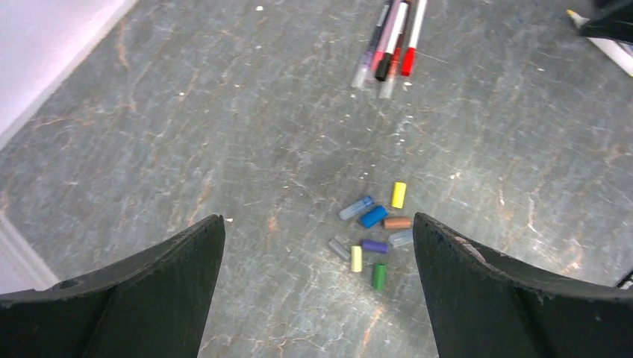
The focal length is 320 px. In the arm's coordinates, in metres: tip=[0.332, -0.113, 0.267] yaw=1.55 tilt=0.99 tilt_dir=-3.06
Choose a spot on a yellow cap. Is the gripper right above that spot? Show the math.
Yellow cap: at (401, 186)
Where the gripper would land: (350, 216)
Error right in the picture: about 0.061 m
Error up in the picture: about 0.035 m
Picture right, in the arm's axes = (cos(yaw), sin(yaw)) = (cos(1.55), sin(1.55)) = (0.021, 1.000)
Picture up, in the arm's axes = (-sin(yaw), cos(yaw)) = (-1.000, 0.021)
Move = error right * picture right + error up * picture up = 0.061 * (0.021, 1.000) + 0.035 * (-1.000, 0.021) = (-0.034, 0.062) m
New position = tip + move = (0.332, -0.113) + (-0.034, 0.062) = (0.298, -0.051) m
Length of the move = sqrt((-0.034)^2 + 0.062^2) = 0.071 m
Lined up (within 0.02 m)? 0.071 >= 0.02, so no
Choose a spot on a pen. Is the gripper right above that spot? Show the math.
Pen: at (410, 56)
Where the gripper would land: (350, 216)
Error right in the picture: about 0.077 m
Error up in the picture: about 0.197 m
Picture right, in the arm's axes = (cos(yaw), sin(yaw)) = (cos(1.55), sin(1.55)) = (0.021, 1.000)
Picture up, in the arm's axes = (-sin(yaw), cos(yaw)) = (-1.000, 0.021)
Move = error right * picture right + error up * picture up = 0.077 * (0.021, 1.000) + 0.197 * (-1.000, 0.021) = (-0.195, 0.081) m
New position = tip + move = (0.332, -0.113) + (-0.195, 0.081) = (0.137, -0.032) m
Length of the move = sqrt((-0.195)^2 + 0.081^2) = 0.211 m
Lined up (within 0.02 m)? 0.211 >= 0.02, so no
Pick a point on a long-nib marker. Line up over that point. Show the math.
Long-nib marker: at (398, 25)
Where the gripper would land: (350, 216)
Error right in the picture: about 0.064 m
Error up in the picture: about 0.233 m
Picture right, in the arm's axes = (cos(yaw), sin(yaw)) = (cos(1.55), sin(1.55)) = (0.021, 1.000)
Picture up, in the arm's axes = (-sin(yaw), cos(yaw)) = (-1.000, 0.021)
Move = error right * picture right + error up * picture up = 0.064 * (0.021, 1.000) + 0.233 * (-1.000, 0.021) = (-0.232, 0.069) m
New position = tip + move = (0.332, -0.113) + (-0.232, 0.069) = (0.100, -0.044) m
Length of the move = sqrt((-0.232)^2 + 0.069^2) = 0.242 m
Already lined up (within 0.02 m)? 0.242 >= 0.02, so no
